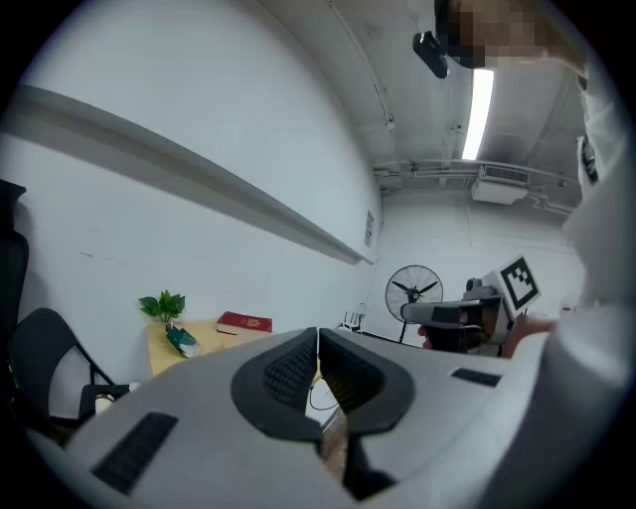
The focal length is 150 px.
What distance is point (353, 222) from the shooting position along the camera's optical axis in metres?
1.911

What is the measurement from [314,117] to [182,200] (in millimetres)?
1230

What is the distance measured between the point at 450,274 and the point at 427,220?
1.229m

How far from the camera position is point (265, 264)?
1.031 metres

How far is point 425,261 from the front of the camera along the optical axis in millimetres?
2597

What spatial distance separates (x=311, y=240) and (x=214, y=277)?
0.931 meters

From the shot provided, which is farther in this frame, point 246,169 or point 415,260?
point 415,260

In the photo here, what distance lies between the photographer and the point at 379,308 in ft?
9.079

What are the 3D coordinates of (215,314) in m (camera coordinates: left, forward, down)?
(0.594, 0.739, 0.347)

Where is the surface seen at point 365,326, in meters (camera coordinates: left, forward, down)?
(-0.956, 2.783, 1.445)

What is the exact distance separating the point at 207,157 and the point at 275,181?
40.4 cm

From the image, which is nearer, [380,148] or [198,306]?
[198,306]

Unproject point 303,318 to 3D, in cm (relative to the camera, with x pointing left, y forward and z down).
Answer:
(14.4, 145.9, 65.0)

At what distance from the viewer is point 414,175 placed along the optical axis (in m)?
2.485

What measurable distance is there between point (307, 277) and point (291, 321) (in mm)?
441

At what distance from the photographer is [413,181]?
9.368ft

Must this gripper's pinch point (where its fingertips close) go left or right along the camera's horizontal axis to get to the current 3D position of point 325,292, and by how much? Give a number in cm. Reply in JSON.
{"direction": "right", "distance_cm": 8.6}

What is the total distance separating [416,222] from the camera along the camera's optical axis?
9.416 ft

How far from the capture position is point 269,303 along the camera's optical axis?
1.087 metres

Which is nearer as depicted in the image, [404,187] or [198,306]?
[198,306]

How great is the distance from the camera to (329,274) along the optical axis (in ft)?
5.971

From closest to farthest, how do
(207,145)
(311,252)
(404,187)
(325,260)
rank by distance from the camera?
(207,145), (311,252), (325,260), (404,187)

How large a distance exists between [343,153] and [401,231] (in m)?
2.200

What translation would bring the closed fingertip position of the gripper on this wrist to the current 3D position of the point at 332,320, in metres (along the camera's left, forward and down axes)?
(-0.201, 1.920, 0.883)

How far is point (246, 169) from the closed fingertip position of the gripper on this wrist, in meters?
0.823

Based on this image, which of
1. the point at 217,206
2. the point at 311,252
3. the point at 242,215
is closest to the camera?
the point at 217,206

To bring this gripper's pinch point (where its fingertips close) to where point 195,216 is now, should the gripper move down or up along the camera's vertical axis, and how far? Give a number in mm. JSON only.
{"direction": "up", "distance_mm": 248}
